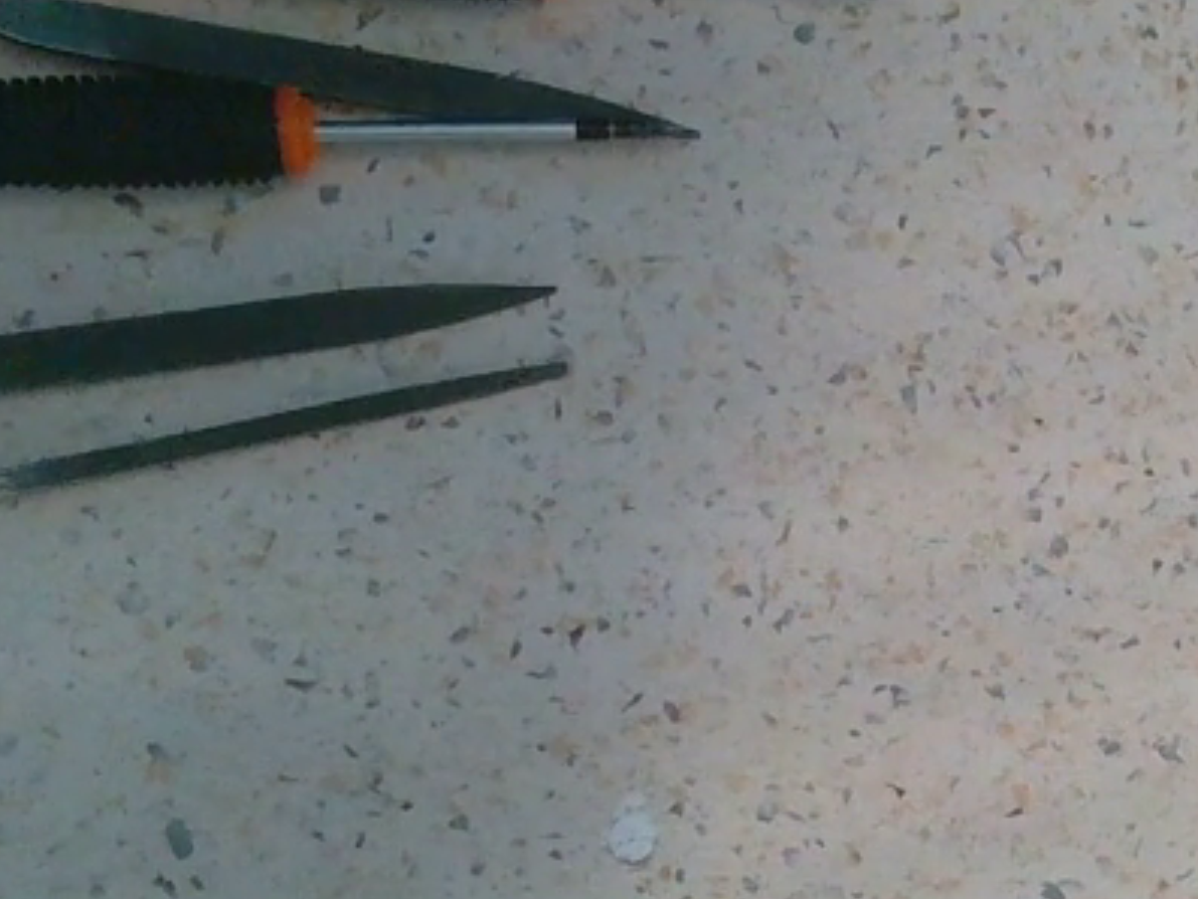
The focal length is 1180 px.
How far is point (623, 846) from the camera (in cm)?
17.8
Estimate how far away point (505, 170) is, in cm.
16.7
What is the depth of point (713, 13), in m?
0.173
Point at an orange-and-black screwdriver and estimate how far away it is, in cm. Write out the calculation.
Location: (16, 131)
Edge pixels: (170, 79), (170, 185)
Size in the image = 185 - 79 = 106 px
Physical size ≈ 1.3 cm
Distance = focal length · physical size / size in the image = 1180 · 1.3 / 106 = 14.5 cm
